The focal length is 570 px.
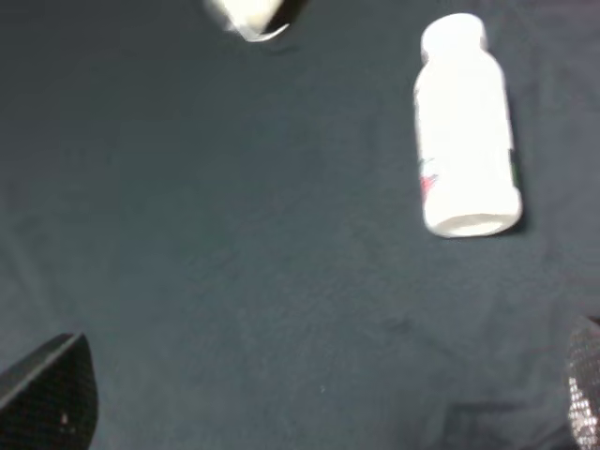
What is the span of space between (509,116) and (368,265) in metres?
0.15

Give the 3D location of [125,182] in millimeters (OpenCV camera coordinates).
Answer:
(-128, -33, 405)

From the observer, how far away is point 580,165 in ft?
1.31

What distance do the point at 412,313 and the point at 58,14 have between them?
35.6cm

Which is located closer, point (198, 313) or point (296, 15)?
point (198, 313)

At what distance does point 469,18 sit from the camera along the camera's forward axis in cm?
39.6

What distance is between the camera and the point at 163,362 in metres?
0.36

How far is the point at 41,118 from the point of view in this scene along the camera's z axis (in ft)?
1.39

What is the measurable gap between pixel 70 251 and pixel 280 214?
0.14m

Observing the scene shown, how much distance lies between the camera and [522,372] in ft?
1.17

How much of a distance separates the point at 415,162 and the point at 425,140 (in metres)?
0.03

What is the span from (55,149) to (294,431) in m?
0.26

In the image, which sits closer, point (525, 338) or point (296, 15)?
point (525, 338)

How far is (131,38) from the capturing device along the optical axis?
0.45 meters

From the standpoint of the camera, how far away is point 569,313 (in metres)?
0.37

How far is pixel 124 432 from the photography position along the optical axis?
348 mm

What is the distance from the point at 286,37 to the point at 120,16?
0.13 metres

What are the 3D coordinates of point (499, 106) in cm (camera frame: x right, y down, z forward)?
(12.7, -8.0, 37.6)

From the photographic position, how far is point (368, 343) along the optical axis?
1.199ft

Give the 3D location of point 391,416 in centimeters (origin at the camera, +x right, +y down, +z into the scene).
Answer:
(5.3, 11.5, 35.1)

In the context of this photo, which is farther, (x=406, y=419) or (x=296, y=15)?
(x=296, y=15)
